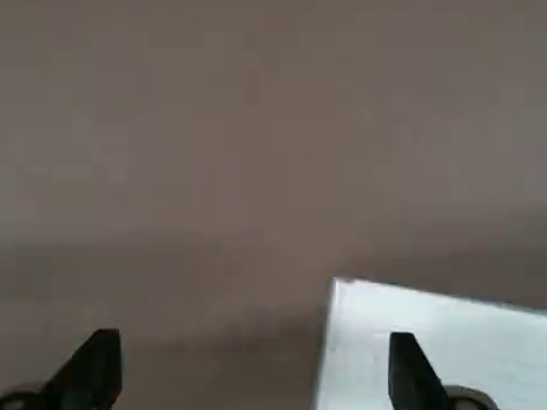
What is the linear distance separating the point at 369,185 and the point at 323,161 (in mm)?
26

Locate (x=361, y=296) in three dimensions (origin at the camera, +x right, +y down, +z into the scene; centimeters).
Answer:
(4.3, 4.4, 22.2)

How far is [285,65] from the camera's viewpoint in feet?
0.751

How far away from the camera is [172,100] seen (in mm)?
234

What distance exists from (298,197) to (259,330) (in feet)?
0.227

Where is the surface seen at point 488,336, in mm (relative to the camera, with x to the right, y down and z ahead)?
(102, 62, 215)

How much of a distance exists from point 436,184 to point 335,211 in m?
0.051

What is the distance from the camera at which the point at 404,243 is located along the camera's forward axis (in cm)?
22.4

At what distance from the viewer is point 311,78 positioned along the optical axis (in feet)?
0.747

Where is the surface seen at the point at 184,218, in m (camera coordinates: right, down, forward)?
(-0.045, 0.007, 0.234)

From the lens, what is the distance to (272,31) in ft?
0.752

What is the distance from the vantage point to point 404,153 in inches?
8.83

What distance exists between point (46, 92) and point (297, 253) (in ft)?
0.509

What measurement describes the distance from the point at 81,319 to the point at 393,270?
159 millimetres

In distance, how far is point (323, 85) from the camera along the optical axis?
8.95 inches

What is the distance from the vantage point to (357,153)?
226 mm

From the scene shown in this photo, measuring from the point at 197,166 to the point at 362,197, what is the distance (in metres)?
0.084

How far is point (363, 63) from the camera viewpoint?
0.226m
